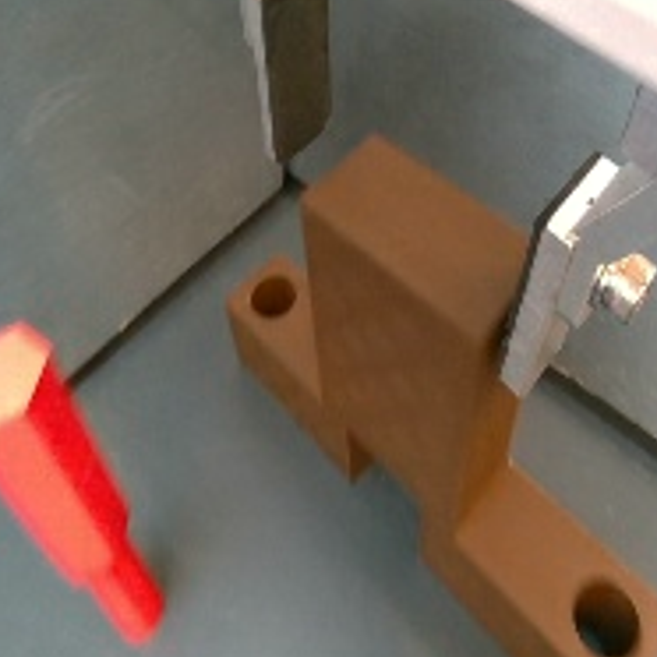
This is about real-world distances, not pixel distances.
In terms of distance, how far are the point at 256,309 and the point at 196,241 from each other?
6.3 cm

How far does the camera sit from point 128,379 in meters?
0.26

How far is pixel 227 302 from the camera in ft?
0.77

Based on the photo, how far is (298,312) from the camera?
0.742 ft

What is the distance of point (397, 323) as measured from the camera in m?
0.14

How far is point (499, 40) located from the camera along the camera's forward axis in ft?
0.81

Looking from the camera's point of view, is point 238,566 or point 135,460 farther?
point 135,460

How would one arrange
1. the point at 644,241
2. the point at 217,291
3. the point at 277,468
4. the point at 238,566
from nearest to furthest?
the point at 644,241, the point at 238,566, the point at 277,468, the point at 217,291

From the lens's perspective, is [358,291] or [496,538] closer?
[358,291]

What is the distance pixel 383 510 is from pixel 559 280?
121 mm

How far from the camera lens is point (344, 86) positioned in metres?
0.30

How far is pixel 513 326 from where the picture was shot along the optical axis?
4.96 inches

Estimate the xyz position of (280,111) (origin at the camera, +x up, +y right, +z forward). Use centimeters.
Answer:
(4.9, -1.4, 16.9)

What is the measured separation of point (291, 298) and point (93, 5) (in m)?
0.14

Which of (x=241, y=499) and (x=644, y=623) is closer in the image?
(x=644, y=623)

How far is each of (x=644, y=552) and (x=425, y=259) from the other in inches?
5.19

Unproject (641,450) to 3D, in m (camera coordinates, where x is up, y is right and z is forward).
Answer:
(-0.037, 0.127, 0.215)

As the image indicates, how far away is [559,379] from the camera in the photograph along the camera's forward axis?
23.1cm

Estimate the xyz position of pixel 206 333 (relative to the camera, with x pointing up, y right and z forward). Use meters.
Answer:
(-0.002, -0.057, 0.266)

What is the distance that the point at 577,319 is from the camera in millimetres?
114

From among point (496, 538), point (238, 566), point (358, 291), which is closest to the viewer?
point (358, 291)

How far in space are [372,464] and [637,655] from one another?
0.10 meters

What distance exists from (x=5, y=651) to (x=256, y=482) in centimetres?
9.5
